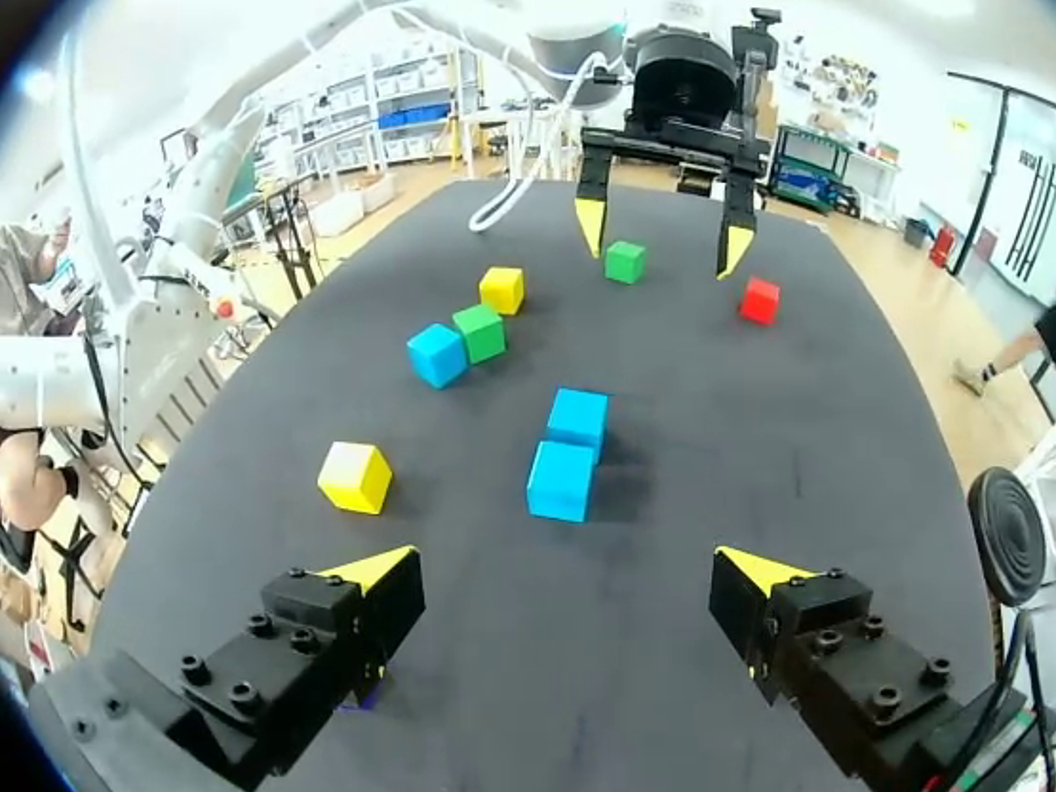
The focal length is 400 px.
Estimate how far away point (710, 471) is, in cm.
23.7
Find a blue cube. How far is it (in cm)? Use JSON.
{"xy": [562, 473], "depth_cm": 20.0}
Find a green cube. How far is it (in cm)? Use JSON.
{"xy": [482, 330], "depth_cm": 28.0}
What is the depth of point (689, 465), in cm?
24.0
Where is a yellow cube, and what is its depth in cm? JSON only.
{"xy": [354, 475], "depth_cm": 19.1}
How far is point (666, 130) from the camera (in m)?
0.23
